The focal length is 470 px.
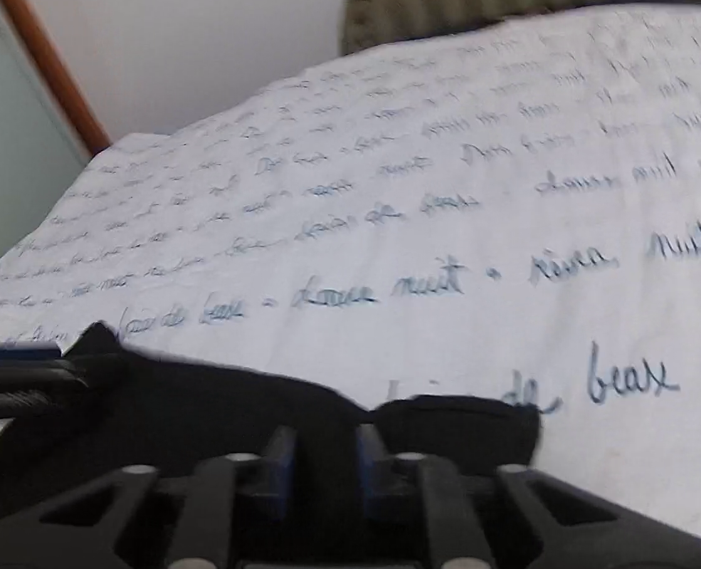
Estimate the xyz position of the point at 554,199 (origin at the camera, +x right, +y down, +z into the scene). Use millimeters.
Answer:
(112, -49, 239)

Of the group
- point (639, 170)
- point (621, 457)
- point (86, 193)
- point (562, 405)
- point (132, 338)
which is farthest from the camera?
point (86, 193)

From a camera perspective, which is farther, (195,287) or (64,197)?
(64,197)

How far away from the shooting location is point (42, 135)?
1.075m

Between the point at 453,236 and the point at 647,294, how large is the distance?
0.108m

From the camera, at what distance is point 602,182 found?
0.777 feet

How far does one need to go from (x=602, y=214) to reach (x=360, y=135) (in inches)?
10.28

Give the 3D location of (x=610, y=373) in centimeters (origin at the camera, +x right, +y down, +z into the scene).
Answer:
(9.3, 2.9, 14.6)

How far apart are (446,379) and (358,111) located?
1.258 feet

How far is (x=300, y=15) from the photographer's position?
0.883 metres

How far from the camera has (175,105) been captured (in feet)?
3.560

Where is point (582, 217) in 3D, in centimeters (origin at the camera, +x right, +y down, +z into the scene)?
(11.9, -3.7, 21.8)

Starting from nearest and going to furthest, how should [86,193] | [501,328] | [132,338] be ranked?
[501,328] → [132,338] → [86,193]

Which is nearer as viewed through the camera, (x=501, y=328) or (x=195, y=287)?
(x=501, y=328)

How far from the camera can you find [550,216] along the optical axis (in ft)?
0.751

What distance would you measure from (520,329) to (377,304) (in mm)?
71

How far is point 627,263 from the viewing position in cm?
18.2

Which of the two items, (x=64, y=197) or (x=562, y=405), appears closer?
(x=562, y=405)

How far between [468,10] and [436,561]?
939mm

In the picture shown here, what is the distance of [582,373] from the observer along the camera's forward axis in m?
0.151

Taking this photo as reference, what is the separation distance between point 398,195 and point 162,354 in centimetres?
17.9

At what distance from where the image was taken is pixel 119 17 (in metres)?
0.941

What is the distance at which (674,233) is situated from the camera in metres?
0.185
